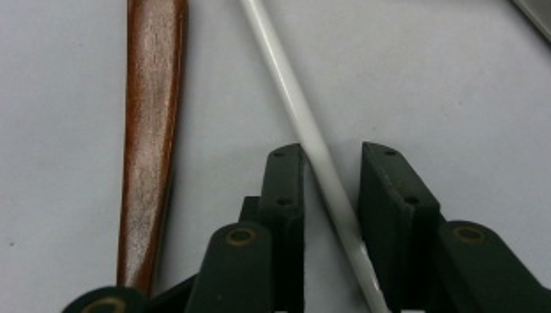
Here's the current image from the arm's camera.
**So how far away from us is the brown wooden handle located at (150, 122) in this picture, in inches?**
The depth is 4.2 in.

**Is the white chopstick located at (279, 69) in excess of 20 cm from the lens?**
No.

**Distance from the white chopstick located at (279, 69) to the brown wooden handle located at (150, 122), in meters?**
About 0.039 m.

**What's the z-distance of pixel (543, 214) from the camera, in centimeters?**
10.8 cm from the camera.

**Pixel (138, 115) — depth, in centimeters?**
Roughly 10.7 cm.

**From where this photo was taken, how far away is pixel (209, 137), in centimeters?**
It's about 11.2 cm away.

